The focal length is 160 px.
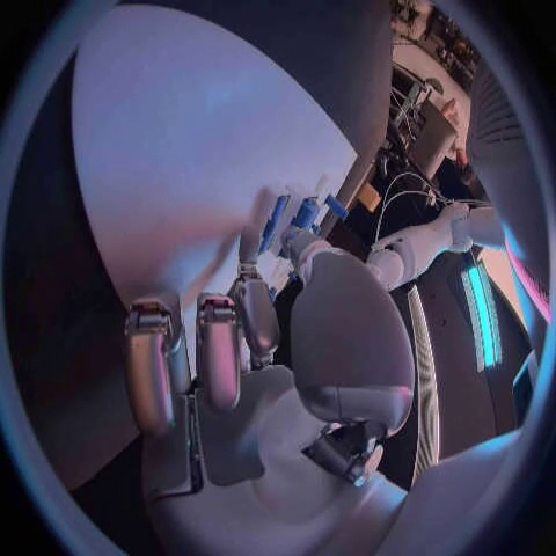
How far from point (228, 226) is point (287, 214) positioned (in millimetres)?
60

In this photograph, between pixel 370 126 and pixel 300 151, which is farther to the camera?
pixel 370 126

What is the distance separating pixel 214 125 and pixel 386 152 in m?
0.841

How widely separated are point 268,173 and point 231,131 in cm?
4.5

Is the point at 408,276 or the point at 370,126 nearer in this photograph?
the point at 370,126

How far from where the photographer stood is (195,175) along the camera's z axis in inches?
2.58

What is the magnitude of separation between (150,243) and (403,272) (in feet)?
1.511

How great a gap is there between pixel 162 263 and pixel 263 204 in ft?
0.283

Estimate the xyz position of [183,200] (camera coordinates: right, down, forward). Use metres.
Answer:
(-0.046, -0.031, 0.068)

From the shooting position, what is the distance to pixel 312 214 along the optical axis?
0.145m

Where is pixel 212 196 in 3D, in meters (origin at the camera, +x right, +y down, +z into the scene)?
(-0.036, -0.038, 0.082)

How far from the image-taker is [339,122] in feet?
0.439

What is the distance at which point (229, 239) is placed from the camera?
0.120 metres

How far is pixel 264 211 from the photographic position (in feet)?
0.437

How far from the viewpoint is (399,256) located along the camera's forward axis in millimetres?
304

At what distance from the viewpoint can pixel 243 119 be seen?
65 mm

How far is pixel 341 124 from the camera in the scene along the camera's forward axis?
0.138 meters

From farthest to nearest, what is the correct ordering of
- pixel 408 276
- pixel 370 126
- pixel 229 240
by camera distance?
1. pixel 408 276
2. pixel 370 126
3. pixel 229 240

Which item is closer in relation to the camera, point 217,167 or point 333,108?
point 217,167

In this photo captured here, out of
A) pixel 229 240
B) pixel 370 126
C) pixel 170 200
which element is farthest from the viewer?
pixel 370 126

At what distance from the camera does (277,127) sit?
0.085m

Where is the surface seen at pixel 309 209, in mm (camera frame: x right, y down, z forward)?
(34, -52, 141)
